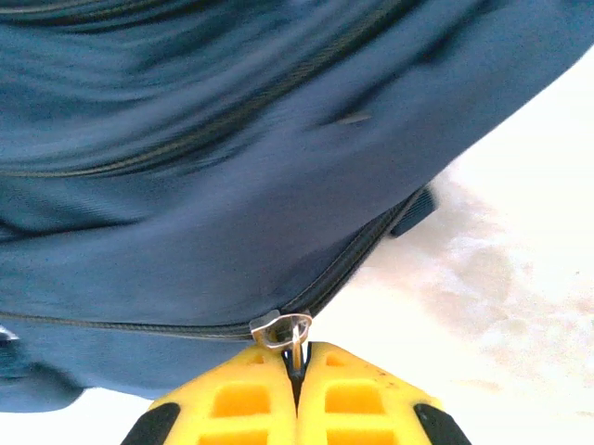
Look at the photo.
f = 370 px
The spot at x=386, y=294 vs the spot at x=294, y=396: is the first one nearer the camera? Return a boolean.
Answer: false
If I'm looking through this camera, how far away is the spot at x=462, y=309?
Answer: 17.0 centimeters
Tell me the distance between the camera and the spot at x=522, y=406.
Answer: 15.4 centimeters
Between the spot at x=574, y=153 and the spot at x=462, y=309, what's the distance?
Answer: 9.6 centimeters
